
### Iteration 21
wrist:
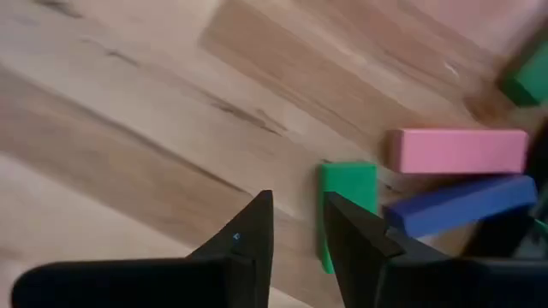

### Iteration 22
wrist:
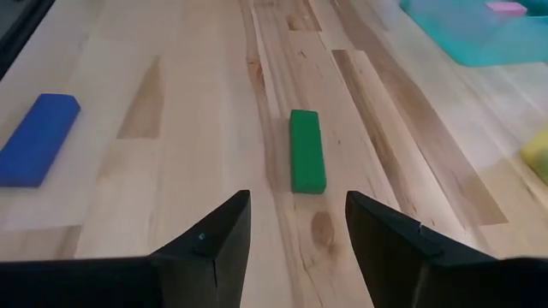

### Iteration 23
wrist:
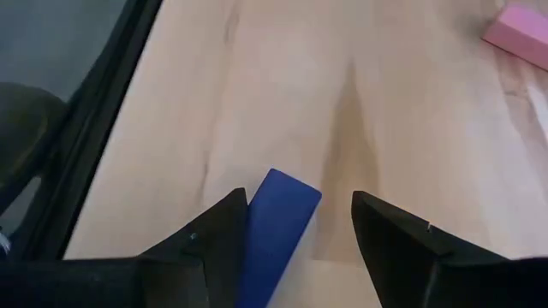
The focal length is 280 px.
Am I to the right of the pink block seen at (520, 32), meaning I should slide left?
nope
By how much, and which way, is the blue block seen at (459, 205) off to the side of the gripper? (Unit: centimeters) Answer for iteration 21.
8.6 to the right
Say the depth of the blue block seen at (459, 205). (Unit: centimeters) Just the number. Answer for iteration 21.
15.0
